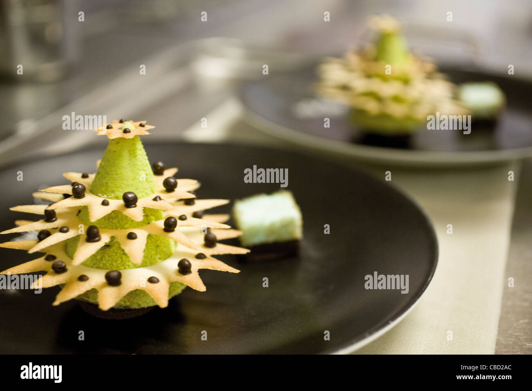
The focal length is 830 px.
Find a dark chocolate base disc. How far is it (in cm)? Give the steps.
Pixel: (113, 311)
Edges: (83, 309), (154, 307)
Size in pixels = sqrt((154 - 83)^2 + (309 - 307)^2) = 71 px
Physical size ≈ 3.2 cm
Depth = focal length * physical size / size in pixels = 830 * 3.2 / 71 = 37.4 cm
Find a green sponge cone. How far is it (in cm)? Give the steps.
Pixel: (124, 170)
Edges: (108, 198), (140, 139)
Size in pixels = sqrt((140 - 108)^2 + (198 - 139)^2) = 67 px
Physical size ≈ 3.1 cm
Depth = focal length * physical size / size in pixels = 830 * 3.1 / 67 = 38.4 cm
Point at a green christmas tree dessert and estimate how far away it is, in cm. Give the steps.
Pixel: (388, 83)
Edges: (322, 63), (466, 110)
Size in pixels = sqrt((466 - 322)^2 + (110 - 63)^2) = 151 px
Physical size ≈ 10.6 cm
Depth = focal length * physical size / size in pixels = 830 * 10.6 / 151 = 58.3 cm
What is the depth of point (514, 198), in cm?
51.8
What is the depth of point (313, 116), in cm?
61.8
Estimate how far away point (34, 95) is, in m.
0.61
